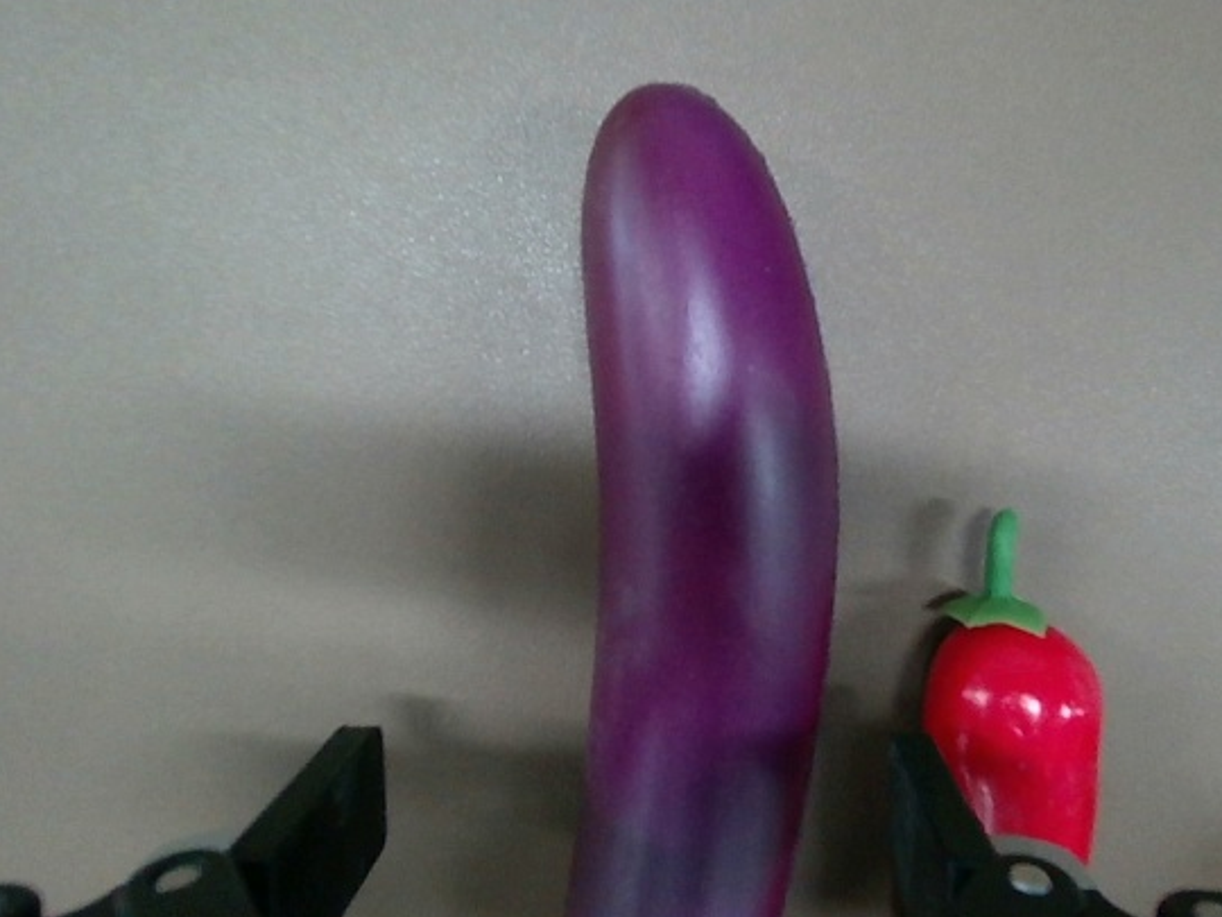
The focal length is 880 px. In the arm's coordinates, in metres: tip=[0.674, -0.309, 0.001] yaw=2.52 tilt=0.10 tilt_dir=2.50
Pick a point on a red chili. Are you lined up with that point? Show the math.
Red chili: at (1014, 716)
Going straight down, the gripper lands at: (637, 751)
Offset right in the image ≈ 0.069 m
Offset up in the image ≈ 0.006 m
Image right, in the arm's axes = (cos(yaw), sin(yaw)) = (cos(2.52), sin(2.52)) = (-0.813, 0.582)
Image up, in the arm's axes = (-sin(yaw), cos(yaw)) = (-0.582, -0.813)
Move = offset right · image right + offset up · image up = 0.069 · (-0.813, 0.582) + 0.006 · (-0.582, -0.813) = (-0.060, 0.035) m
New position = tip + move = (0.674, -0.309) + (-0.060, 0.035) = (0.614, -0.274) m
Length of the move = √((-0.060)² + 0.035²) = 0.069 m
Lined up (within 0.02 m)? 0.069 ≥ 0.02, so no
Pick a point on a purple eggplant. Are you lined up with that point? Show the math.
Purple eggplant: at (711, 501)
Going straight down, the gripper lands at: (637, 751)
Offset right in the image ≈ 0.012 m
Offset up in the image ≈ 0.052 m
Image right, in the arm's axes = (cos(yaw), sin(yaw)) = (cos(2.52), sin(2.52)) = (-0.813, 0.582)
Image up, in the arm's axes = (-sin(yaw), cos(yaw)) = (-0.582, -0.813)
Move = offset right · image right + offset up · image up = 0.012 · (-0.813, 0.582) + 0.052 · (-0.582, -0.813) = (-0.040, -0.035) m
New position = tip + move = (0.674, -0.309) + (-0.040, -0.035) = (0.634, -0.344) m
Length of the move = √((-0.040)² + (-0.035)²) = 0.053 m
Lined up (within 0.02 m)? 0.053 ≥ 0.02, so no
